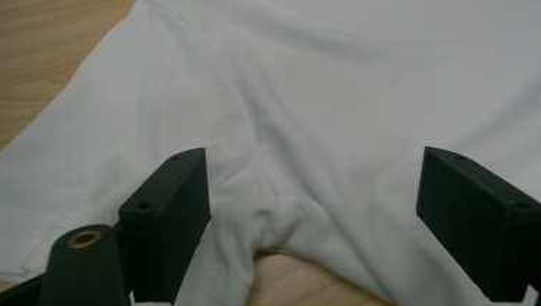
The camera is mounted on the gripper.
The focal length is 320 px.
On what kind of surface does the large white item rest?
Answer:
A light, wood-grained surface
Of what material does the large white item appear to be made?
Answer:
Fabric
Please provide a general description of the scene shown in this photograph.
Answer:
A large piece of white fabric with soft folds and creases covers most of a light, wood-grained surface. Two dark gripper fingers extend into view from the left and right sides. Parts of the surface remain visible at the upper left and along the bottom.
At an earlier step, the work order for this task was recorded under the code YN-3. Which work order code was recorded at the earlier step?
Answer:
YN-3
Work out how far the surface at <226, 87> is from the surface at <245, 235>. Give it in inches.
Answer:
About 2.6 in.
